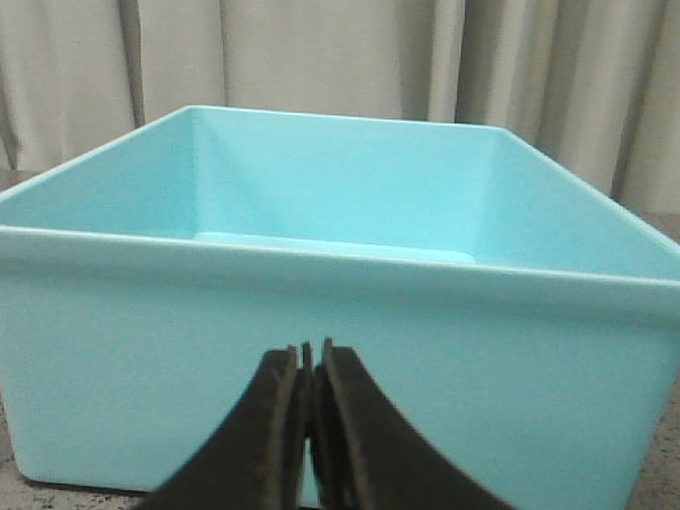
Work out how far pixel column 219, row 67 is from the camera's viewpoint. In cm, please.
Roughly 65.0 centimetres
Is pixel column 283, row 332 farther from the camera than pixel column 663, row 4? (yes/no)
No
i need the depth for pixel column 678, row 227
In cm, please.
Roughly 66.3 centimetres
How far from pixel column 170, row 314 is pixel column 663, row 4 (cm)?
Roughly 66.2 centimetres
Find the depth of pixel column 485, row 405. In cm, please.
Roughly 21.7 centimetres
